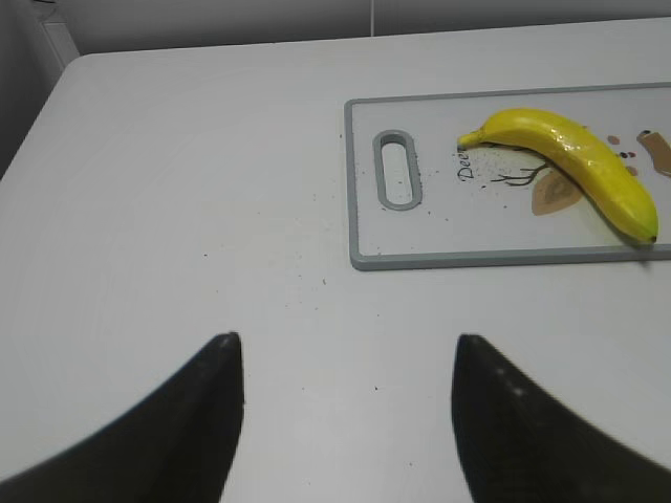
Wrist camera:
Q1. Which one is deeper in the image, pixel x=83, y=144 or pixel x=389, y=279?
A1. pixel x=83, y=144

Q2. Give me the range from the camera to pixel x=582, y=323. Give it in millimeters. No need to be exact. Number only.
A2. 379

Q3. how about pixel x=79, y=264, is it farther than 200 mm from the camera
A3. yes

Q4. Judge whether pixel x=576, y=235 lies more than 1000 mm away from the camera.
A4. no

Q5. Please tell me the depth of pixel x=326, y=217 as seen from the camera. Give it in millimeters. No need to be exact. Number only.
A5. 457

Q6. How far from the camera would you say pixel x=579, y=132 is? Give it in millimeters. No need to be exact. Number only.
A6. 455

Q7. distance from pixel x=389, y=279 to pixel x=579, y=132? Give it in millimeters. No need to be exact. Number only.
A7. 216

